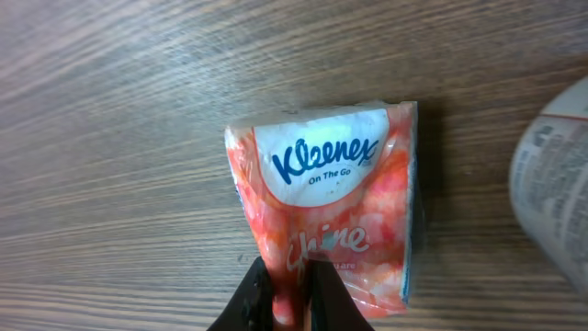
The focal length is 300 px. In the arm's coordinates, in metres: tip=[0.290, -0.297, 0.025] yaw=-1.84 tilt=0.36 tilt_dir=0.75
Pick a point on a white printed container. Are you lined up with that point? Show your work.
White printed container: pixel (557, 184)
Spot straight below the gripper: (316, 225)
Gap right in the image ≈ 0.062 m
Gap up in the image ≈ 0.037 m
Image right, in the arm's axes = (cos(yaw), sin(yaw)) = (cos(-1.84), sin(-1.84)) = (-0.266, -0.964)
Image up, in the arm's axes = (-sin(yaw), cos(yaw)) = (0.964, -0.266)
Move = gap right × image right + gap up × image up = 0.062 × (-0.266, -0.964) + 0.037 × (0.964, -0.266) = (0.019, -0.070) m
New position = tip + move = (0.290, -0.297) + (0.019, -0.070) = (0.309, -0.367) m
Distance to move = √(0.019² + (-0.070)²) = 0.073 m
Lined up (within 0.02 m)? 0.073 ≥ 0.02, so no
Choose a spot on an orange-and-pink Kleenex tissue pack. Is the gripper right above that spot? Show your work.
Orange-and-pink Kleenex tissue pack: pixel (326, 207)
Spot straight below the gripper: (316, 225)
Gap right in the image ≈ 0.010 m
Gap up in the image ≈ 0.024 m
Image right, in the arm's axes = (cos(yaw), sin(yaw)) = (cos(-1.84), sin(-1.84)) = (-0.266, -0.964)
Image up, in the arm's axes = (-sin(yaw), cos(yaw)) = (0.964, -0.266)
Move = gap right × image right + gap up × image up = 0.010 × (-0.266, -0.964) + 0.024 × (0.964, -0.266) = (0.020, -0.016) m
New position = tip + move = (0.290, -0.297) + (0.020, -0.016) = (0.310, -0.313) m
Distance to move = √(0.020² + (-0.016)²) = 0.026 m
Lined up (within 0.02 m)? 0.026 ≥ 0.02, so no
